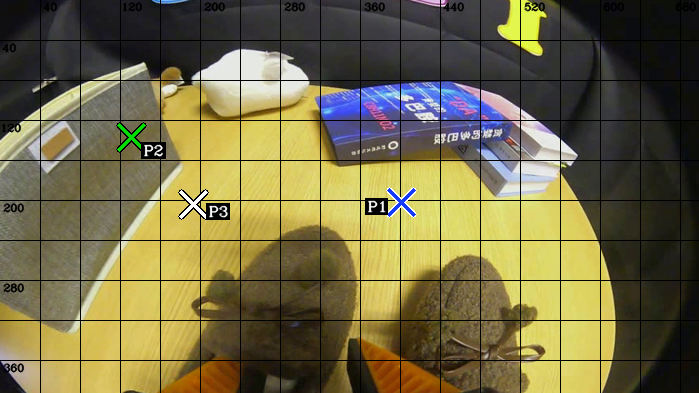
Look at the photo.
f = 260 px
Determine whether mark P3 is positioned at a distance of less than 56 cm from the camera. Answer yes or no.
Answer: yes
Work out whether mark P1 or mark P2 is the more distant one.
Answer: Of mark P1 and mark P2, the one with the larger depth is mark P1.
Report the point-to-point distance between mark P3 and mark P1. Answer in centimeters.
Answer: The distance from mark P3 to mark P1 is 23.9 cm.
